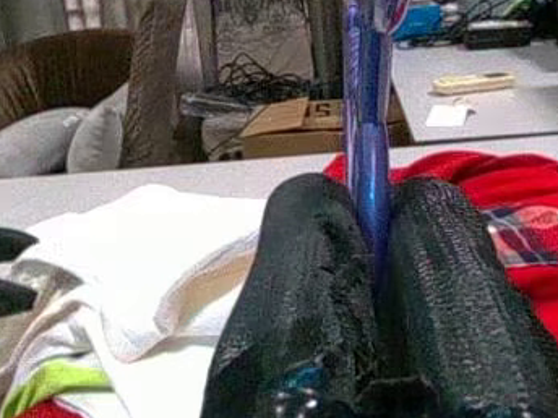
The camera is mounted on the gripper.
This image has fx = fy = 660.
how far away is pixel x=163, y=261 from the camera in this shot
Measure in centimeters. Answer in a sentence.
The distance between the lens and pixel x=163, y=261 is 36.1 centimeters.

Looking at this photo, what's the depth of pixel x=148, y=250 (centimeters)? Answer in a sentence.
The distance between the lens and pixel x=148, y=250 is 37.7 centimeters.

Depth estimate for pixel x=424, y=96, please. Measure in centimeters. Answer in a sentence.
Pixel x=424, y=96 has a depth from the camera of 103.3 centimeters.

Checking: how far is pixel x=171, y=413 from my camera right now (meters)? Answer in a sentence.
The camera is separated from pixel x=171, y=413 by 0.321 meters.

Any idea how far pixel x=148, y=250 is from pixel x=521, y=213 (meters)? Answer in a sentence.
The distance from pixel x=148, y=250 to pixel x=521, y=213 is 0.230 meters.

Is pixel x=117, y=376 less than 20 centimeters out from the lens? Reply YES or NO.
NO

